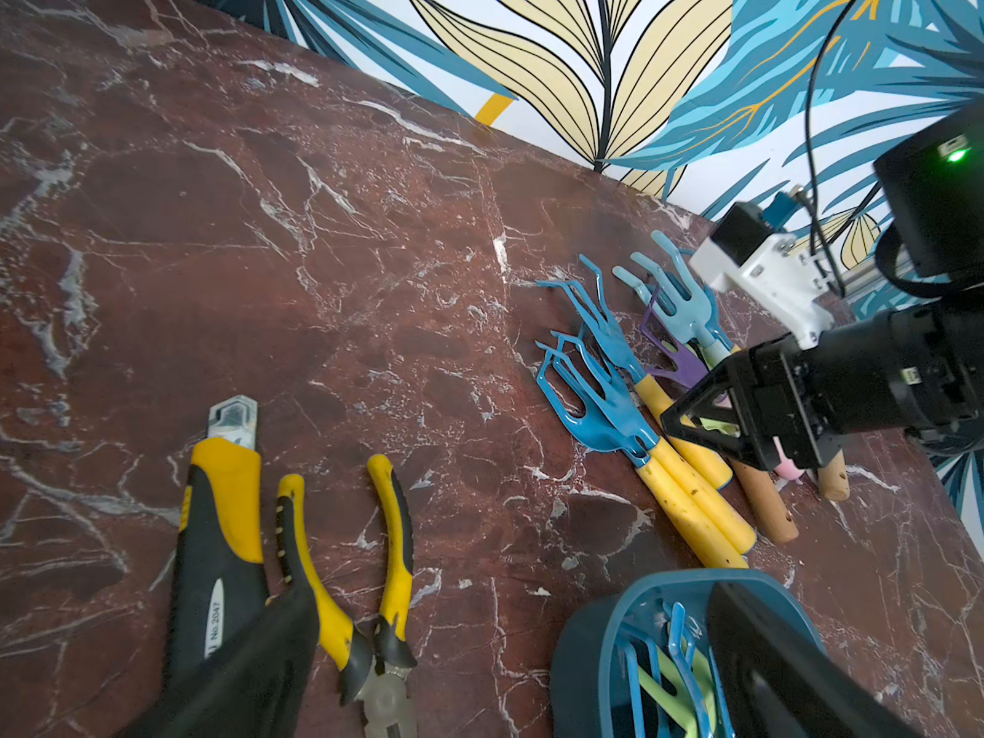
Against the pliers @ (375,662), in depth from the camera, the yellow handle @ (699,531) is farther.
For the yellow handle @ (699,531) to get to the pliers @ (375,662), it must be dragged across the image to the left.
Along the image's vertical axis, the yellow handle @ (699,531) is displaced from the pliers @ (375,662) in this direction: up.
